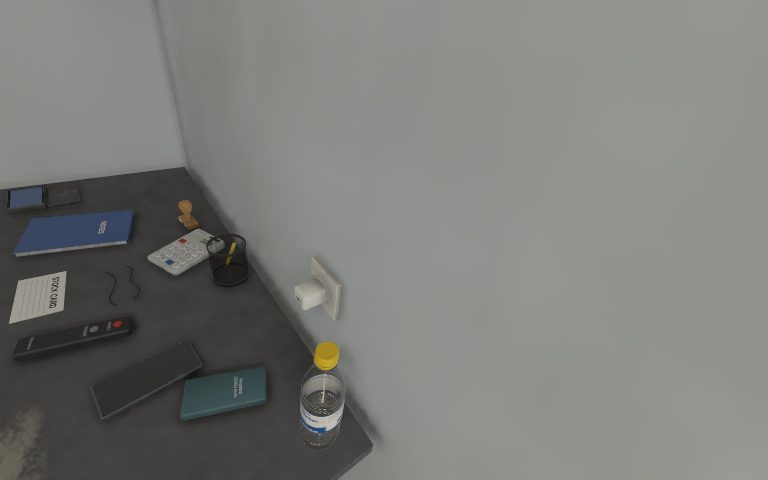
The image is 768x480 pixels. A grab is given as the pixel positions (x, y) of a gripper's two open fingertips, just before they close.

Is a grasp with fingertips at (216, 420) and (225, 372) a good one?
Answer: Yes

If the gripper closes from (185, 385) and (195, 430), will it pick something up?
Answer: No

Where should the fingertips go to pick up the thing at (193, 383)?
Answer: [[229, 418], [230, 370]]

